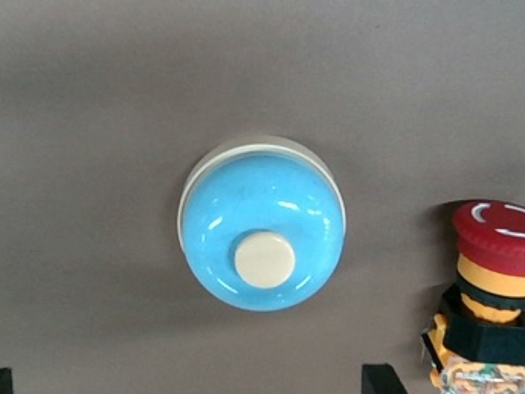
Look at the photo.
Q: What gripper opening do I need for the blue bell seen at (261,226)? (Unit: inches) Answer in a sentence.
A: To fit around the blue bell seen at (261,226), the fingers should spread 2.3 in.
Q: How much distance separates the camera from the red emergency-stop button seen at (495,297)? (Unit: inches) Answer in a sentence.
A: The distance from the camera to the red emergency-stop button seen at (495,297) is 8.3 in.
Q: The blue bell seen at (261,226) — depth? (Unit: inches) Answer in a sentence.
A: The camera is separated from the blue bell seen at (261,226) by 7.8 in.
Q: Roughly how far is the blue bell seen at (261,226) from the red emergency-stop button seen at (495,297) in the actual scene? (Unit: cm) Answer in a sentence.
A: The Euclidean distance from the blue bell seen at (261,226) to the red emergency-stop button seen at (495,297) measures 9.0 cm.
